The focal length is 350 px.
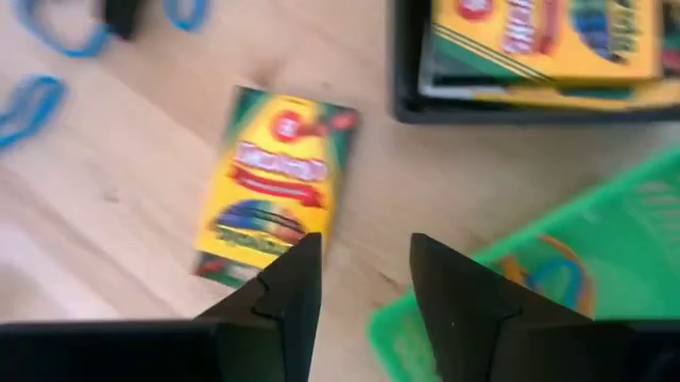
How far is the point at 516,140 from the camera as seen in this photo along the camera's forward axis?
7.18 inches

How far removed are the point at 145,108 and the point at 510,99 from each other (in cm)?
21.3

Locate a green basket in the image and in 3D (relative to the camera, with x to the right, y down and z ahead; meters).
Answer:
(627, 239), at (0.144, 0.025, 0.171)

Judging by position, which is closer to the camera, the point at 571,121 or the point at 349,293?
the point at 571,121

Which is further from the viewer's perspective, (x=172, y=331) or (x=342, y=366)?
(x=342, y=366)

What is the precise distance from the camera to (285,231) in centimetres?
18.6

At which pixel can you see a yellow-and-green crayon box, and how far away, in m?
(274,188), 0.188 m

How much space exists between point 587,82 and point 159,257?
24.9 centimetres

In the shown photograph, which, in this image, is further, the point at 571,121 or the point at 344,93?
the point at 344,93

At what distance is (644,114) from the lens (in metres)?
0.154

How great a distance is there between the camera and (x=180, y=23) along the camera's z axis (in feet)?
0.707

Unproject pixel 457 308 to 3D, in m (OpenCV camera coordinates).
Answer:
(0.026, 0.026, 0.075)

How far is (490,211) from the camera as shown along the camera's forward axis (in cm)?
18.3

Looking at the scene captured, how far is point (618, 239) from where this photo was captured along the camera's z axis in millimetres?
171

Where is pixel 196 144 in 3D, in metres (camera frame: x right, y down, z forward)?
(-0.087, -0.027, 0.210)

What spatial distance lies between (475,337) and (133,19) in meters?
0.254

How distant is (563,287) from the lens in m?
0.173

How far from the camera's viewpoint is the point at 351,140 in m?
0.191
